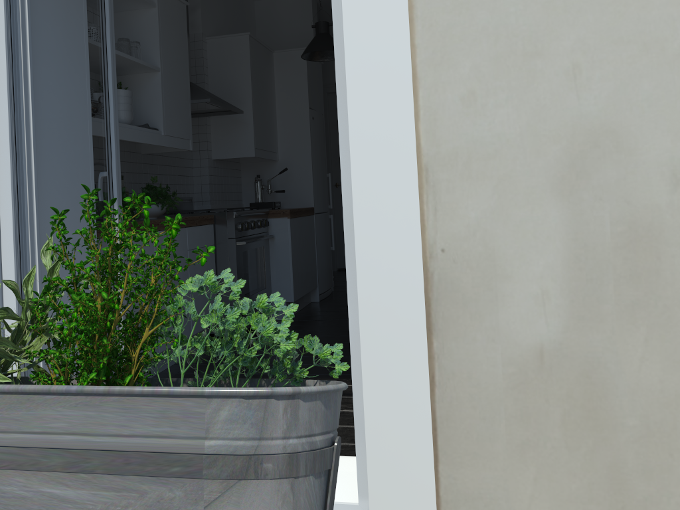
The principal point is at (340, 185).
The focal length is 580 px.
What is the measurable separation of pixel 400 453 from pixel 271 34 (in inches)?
208

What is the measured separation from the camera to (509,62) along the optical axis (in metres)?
1.39

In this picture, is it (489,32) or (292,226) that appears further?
(292,226)

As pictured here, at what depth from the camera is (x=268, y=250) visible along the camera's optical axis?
184 inches

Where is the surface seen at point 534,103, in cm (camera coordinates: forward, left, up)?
(138, -46, 19)

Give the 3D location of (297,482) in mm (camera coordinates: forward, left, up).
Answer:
(494, 36, -251)

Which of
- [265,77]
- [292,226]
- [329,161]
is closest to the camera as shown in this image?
[292,226]

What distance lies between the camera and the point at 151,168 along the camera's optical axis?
13.9 ft

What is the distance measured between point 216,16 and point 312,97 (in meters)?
1.14

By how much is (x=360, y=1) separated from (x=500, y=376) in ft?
3.33

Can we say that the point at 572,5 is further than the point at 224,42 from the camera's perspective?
No

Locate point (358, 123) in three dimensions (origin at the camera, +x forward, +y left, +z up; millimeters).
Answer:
(1559, -49, 166)

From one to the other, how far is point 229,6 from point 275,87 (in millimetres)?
893

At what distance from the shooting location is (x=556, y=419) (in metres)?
1.36

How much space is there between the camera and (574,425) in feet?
4.44

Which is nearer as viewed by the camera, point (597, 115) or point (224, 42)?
point (597, 115)

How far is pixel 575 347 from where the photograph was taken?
1.36 metres

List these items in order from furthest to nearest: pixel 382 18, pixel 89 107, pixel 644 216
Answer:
pixel 89 107 → pixel 382 18 → pixel 644 216

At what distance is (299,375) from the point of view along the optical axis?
25.1 inches

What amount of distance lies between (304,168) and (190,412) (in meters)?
4.97

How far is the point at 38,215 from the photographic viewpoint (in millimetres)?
2010

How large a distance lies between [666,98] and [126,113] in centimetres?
281

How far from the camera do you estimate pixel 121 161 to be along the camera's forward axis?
388cm
